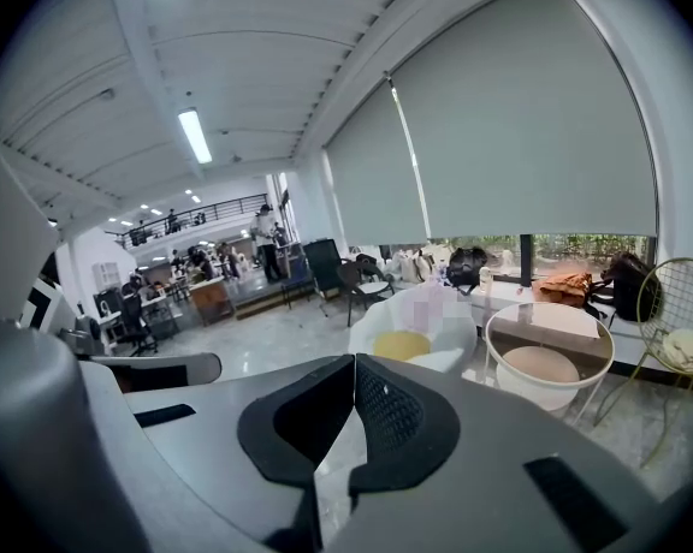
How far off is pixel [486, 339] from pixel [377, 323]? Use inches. Looks like 31.2in.
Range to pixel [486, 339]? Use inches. 25.6in or so.
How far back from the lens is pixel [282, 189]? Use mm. I'd estimate 4914mm.
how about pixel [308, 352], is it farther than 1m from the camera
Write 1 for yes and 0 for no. 1
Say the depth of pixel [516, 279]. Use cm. Around 104.3cm.
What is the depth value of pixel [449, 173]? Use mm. 1182mm.
